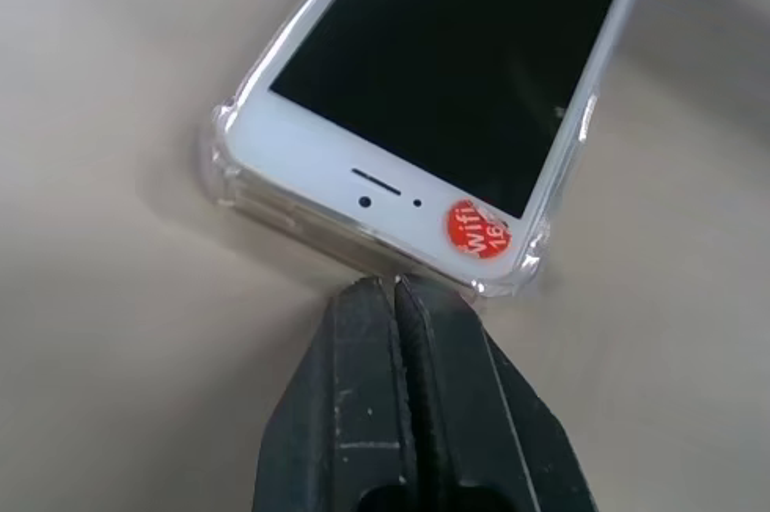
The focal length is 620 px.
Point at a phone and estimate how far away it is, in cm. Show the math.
Position in the image: (410, 115)
Opposite edges: (306, 2), (593, 105)
Apparent span = sqrt((593 - 306)**2 + (105 - 2)**2) = 305 px
True span ~ 5.9 cm
Distance = focal length * true span / apparent span = 620 * 5.9 / 305 = 12.0 cm
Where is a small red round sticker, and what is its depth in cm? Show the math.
Position in the image: (478, 233)
Opposite edges: (448, 214), (505, 250)
Apparent span = sqrt((505 - 448)**2 + (250 - 214)**2) = 67 px
True span ~ 1.1 cm
Distance = focal length * true span / apparent span = 620 * 1.1 / 67 = 10.2 cm
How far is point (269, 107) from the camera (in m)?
0.10
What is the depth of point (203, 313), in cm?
9.8
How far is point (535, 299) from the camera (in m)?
0.11
